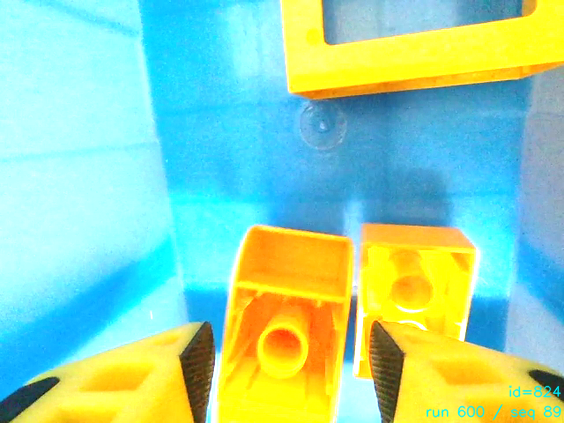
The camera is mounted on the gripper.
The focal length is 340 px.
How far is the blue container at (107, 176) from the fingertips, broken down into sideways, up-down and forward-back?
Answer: left 57 millimeters / up 36 millimeters / forward 30 millimeters
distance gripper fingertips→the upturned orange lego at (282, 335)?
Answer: around 9 millimeters
